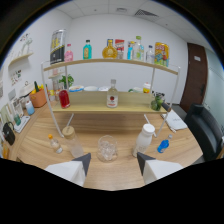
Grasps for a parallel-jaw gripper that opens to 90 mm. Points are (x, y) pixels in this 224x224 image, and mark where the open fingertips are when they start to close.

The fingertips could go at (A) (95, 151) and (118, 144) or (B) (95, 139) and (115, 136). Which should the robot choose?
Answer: A

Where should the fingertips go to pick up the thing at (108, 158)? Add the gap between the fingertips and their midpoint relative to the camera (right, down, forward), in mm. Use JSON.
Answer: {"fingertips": [[95, 149], [120, 148]], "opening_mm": 89, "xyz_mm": [-15, 131, 293]}

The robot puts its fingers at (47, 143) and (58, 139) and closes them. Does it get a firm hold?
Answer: Yes

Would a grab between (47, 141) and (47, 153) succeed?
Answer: No

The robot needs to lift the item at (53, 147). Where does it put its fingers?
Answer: [[50, 146], [56, 135]]

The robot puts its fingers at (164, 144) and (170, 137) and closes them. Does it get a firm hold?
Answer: Yes

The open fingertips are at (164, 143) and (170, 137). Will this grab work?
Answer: Yes

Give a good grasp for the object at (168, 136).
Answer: [[166, 136], [169, 145]]

